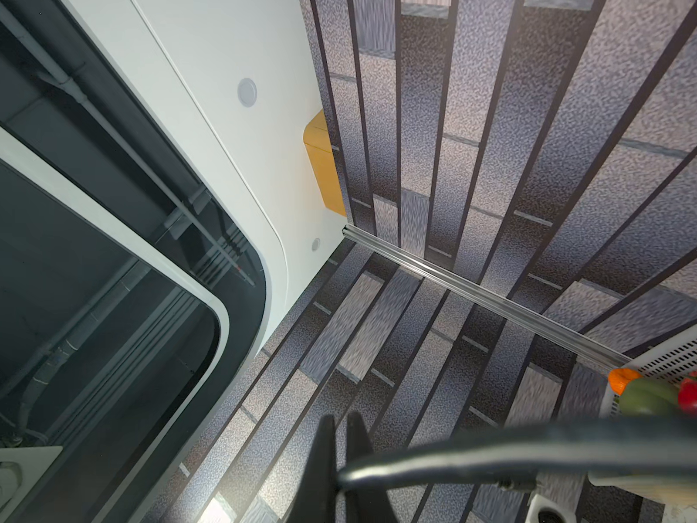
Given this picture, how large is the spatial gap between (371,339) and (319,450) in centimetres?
82.8

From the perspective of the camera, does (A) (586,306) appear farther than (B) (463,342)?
No

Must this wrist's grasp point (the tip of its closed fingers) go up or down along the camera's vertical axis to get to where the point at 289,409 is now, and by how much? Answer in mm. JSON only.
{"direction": "down", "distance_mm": 337}

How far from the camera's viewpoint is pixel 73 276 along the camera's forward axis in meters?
1.510

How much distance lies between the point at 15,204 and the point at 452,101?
1782 mm

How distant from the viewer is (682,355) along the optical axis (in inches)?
23.62

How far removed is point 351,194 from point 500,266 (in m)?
0.457

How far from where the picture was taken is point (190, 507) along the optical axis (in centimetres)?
74.2

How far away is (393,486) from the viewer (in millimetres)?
66

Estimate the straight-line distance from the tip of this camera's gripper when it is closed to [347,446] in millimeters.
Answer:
17

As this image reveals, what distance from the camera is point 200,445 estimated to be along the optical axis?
808 mm

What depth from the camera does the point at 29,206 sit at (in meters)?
1.259

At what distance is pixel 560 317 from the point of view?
0.780m

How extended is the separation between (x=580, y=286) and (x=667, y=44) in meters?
0.457

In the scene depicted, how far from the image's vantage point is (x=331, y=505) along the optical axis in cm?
6.3

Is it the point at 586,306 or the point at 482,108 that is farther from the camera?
the point at 586,306

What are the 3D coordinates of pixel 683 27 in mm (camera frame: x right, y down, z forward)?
(351, -230, 323)

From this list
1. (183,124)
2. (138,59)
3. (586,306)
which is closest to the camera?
(586,306)

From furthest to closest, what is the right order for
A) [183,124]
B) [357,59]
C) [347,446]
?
[183,124]
[357,59]
[347,446]

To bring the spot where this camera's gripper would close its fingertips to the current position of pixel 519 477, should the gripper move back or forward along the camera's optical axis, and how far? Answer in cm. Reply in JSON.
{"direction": "back", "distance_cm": 4.6}

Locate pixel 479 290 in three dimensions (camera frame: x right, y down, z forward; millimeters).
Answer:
(387, 80, 883)

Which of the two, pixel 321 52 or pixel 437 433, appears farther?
pixel 437 433

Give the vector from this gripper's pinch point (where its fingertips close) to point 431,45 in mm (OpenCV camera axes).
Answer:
(135, -374, 381)

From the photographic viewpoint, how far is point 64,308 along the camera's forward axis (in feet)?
5.022

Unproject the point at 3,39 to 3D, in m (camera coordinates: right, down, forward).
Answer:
(-1.274, -0.762, 1.031)

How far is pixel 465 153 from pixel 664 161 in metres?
0.273

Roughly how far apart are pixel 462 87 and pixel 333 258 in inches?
25.89
